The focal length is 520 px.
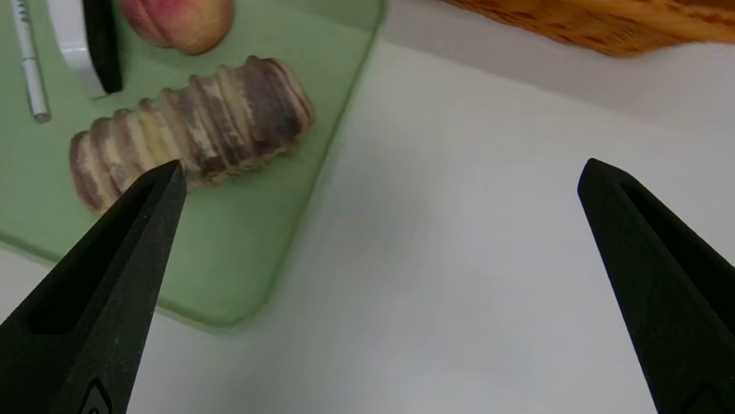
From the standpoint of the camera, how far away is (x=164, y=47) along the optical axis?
0.34m

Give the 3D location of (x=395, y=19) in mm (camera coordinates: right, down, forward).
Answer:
(20, -134, 369)

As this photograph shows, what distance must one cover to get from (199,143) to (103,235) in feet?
0.73

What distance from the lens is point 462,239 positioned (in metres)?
0.33

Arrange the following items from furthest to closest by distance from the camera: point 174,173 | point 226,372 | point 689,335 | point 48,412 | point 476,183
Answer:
1. point 476,183
2. point 226,372
3. point 174,173
4. point 689,335
5. point 48,412

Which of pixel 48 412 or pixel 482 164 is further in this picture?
pixel 482 164

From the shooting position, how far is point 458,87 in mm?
358

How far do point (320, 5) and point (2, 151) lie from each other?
24.2 centimetres

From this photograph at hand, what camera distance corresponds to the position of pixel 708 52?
370 mm

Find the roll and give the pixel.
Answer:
(196, 124)

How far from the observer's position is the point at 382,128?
34.9 cm

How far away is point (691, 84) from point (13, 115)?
1.533 ft

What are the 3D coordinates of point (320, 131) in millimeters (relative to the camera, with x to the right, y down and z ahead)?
(-32, -51, 345)

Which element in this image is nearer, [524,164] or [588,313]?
[588,313]

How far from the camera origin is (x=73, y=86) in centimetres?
34.7

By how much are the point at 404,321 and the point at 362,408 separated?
0.06 metres

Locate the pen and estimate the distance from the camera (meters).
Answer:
[25,37], 0.348 meters

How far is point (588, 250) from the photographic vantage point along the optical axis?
0.33 metres

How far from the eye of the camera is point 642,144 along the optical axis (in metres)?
0.35
